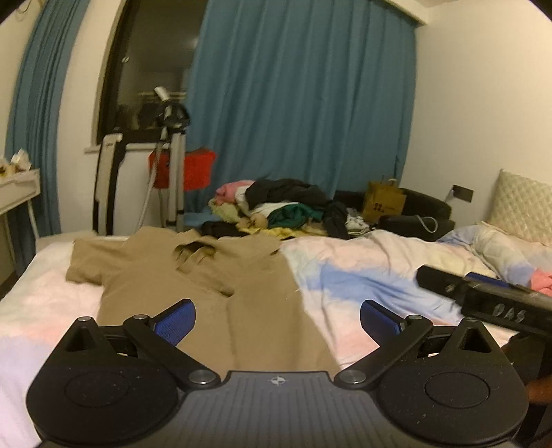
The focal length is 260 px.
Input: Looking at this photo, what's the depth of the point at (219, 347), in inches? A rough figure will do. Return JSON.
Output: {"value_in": 13}
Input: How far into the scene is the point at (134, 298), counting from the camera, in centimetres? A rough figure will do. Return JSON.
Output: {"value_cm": 38}
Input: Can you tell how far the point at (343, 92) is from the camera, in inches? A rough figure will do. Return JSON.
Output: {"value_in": 62}
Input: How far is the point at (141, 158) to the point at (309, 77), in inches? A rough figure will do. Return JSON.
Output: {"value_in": 49}
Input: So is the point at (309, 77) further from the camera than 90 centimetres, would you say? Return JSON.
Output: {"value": true}
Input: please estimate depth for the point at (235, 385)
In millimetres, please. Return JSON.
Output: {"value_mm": 56}
